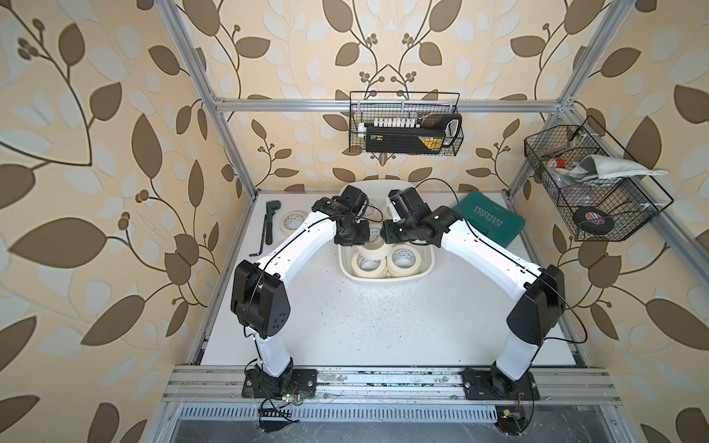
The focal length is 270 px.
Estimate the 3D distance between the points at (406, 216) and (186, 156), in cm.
69.8
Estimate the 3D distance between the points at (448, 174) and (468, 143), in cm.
16.6
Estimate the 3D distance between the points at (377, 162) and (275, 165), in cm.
43.1
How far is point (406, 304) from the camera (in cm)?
90.8
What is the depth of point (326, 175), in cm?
120.1
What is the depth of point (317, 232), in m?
0.558
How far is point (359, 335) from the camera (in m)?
0.844
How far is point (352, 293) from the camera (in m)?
0.936
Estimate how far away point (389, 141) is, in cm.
86.4
